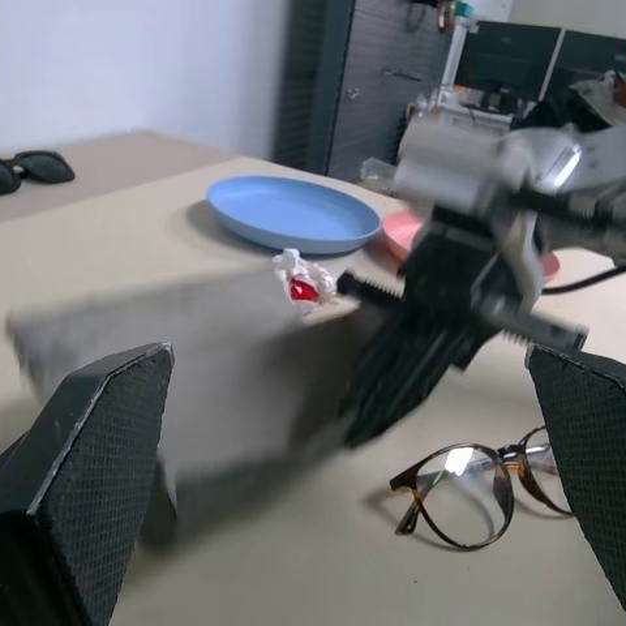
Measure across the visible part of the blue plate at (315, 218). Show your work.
Physical span ~ 18.9 cm
Edges: (210, 203), (379, 228)
Span in pixels = sqrt((379 - 210)**2 + (228 - 203)**2) = 171 px
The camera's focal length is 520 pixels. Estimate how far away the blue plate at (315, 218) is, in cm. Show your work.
Depth = focal length * physical span / span in pixels = 520 * 18.9 / 171 = 57.5 cm
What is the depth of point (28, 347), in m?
0.207
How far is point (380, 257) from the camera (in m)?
0.539
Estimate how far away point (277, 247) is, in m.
0.503
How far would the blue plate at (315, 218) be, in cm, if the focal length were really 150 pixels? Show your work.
Depth = focal length * physical span / span in pixels = 150 * 18.9 / 171 = 16.6 cm
